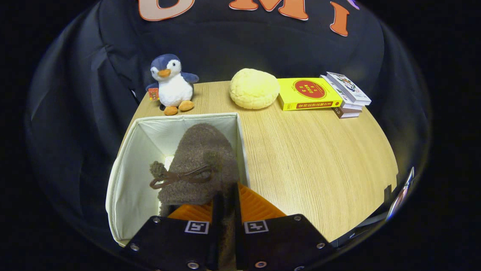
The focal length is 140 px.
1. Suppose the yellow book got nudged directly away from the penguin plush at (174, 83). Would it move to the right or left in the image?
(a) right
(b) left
(a) right
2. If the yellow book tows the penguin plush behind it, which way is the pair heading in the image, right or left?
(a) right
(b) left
(a) right
